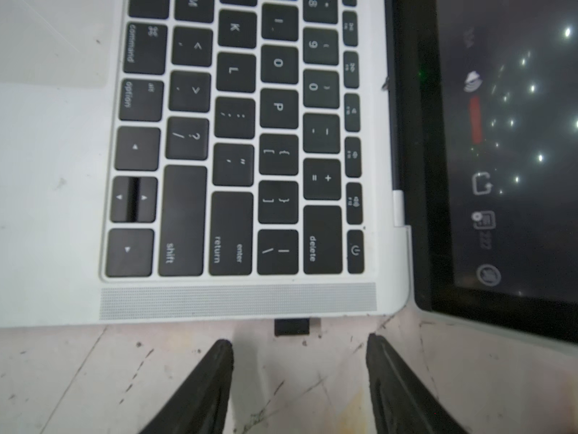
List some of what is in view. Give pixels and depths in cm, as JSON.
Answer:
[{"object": "laptop", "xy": [30, 226], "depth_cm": 9.3}]

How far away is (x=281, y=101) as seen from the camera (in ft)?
0.34

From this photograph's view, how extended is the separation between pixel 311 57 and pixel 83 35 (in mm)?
95

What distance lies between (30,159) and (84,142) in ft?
0.06

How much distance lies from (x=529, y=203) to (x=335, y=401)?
0.326 feet

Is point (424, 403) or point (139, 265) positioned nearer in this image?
point (424, 403)

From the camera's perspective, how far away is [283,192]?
0.333ft

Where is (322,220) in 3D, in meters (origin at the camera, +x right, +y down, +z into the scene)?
(0.014, 0.001, 0.102)

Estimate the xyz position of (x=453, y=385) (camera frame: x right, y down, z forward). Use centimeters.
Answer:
(7.5, 7.1, 10.9)

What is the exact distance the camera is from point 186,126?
0.330 feet

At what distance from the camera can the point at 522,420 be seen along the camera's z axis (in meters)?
0.11

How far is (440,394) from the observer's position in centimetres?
10.8

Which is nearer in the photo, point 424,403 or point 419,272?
point 424,403

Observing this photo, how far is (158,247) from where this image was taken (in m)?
0.10

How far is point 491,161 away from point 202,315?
0.12m

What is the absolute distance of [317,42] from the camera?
10.8 cm

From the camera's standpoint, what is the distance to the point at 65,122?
0.318 ft
